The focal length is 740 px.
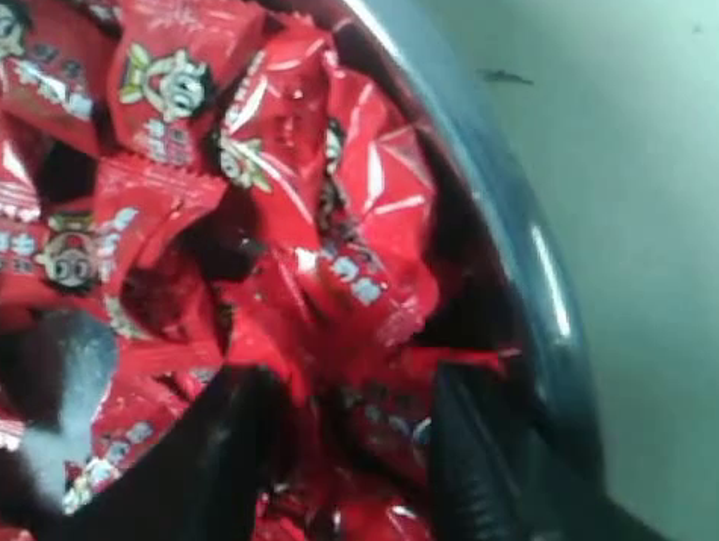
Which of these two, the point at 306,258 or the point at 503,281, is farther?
the point at 306,258

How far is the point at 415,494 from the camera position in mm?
128

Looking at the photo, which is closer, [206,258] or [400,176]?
[400,176]

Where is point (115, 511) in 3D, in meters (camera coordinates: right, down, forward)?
(-0.024, 0.024, 0.077)

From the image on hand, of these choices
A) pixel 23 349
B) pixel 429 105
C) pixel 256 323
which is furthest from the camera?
pixel 23 349

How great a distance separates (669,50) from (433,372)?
6.9 centimetres

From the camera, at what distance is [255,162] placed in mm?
127

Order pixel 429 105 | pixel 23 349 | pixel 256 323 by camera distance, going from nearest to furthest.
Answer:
pixel 429 105, pixel 256 323, pixel 23 349

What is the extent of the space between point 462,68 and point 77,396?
0.109 m

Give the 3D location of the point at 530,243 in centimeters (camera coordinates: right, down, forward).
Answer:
(2.3, -0.4, 10.1)

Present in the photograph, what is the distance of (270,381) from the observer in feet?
0.404

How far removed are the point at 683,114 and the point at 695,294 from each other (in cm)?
3.2

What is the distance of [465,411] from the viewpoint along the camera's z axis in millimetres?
101

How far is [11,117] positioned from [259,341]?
63 millimetres

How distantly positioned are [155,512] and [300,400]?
0.048 m

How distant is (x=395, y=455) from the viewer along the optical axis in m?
0.129

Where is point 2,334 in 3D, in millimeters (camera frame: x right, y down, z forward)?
(-74, 13, 157)

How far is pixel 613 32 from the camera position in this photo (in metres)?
0.130

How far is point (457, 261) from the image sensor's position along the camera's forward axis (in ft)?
0.369

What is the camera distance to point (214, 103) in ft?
0.417

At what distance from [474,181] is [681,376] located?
6.3 cm

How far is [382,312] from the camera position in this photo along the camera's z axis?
12.9 cm

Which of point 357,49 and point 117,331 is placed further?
point 117,331
